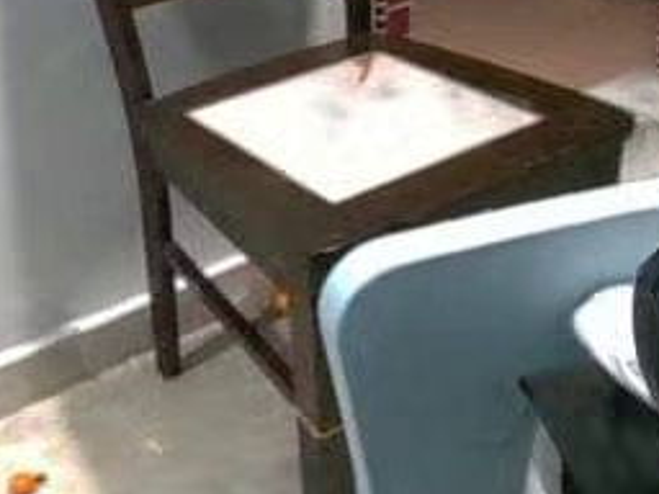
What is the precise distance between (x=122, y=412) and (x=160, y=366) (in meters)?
0.09

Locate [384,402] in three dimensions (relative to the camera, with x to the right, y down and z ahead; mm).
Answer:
(27, 81, 554)

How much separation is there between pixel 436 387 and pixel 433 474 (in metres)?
0.05

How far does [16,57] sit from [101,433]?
0.50 meters

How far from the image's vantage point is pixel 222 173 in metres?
1.04

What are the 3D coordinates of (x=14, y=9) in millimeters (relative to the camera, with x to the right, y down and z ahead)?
(-362, -273, 1158)

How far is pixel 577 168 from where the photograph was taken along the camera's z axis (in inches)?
42.49

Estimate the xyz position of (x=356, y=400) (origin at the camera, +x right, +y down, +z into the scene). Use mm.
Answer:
(12, 79, 549)

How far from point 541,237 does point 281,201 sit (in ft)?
1.54

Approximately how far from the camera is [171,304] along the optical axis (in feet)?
4.53

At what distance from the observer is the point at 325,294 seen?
0.54 m

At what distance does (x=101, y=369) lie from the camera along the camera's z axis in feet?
4.74

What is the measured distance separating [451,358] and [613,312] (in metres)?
0.09

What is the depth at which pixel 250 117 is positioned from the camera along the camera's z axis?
1151mm

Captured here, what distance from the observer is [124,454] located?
1332 millimetres

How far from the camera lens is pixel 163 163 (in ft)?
3.72

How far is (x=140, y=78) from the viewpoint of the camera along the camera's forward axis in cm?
117.1
